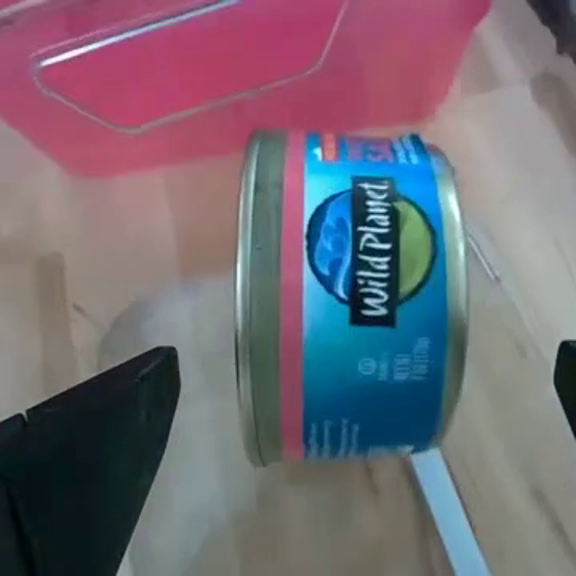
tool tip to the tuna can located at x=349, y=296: 19 millimetres
